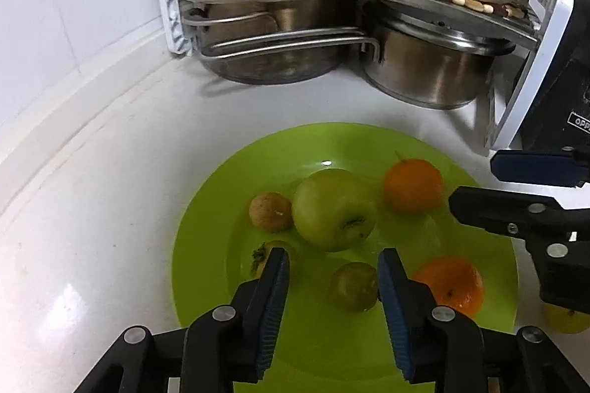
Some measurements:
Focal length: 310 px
Question: Copying the photo's arrangement of the yellow fruit near column 568, row 320 and the small brown fruit near column 270, row 212 onto a shelf, which side would the small brown fruit near column 270, row 212 occupy, right or left?
Options: left | right
Answer: left

Question: If the robot pushed the small brown fruit near column 270, row 212 sideways toward the yellow fruit near column 568, row 320, would it push to the right or left, as seen by the camera?
Options: left | right
Answer: right

